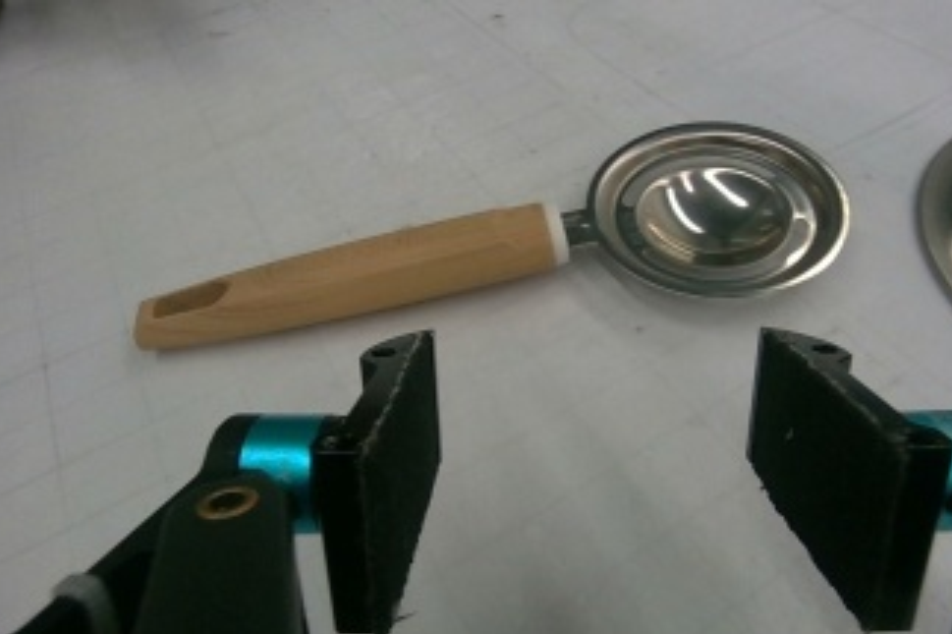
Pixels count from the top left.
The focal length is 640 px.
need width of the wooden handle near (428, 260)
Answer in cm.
About 1.9 centimeters, judging by the image.
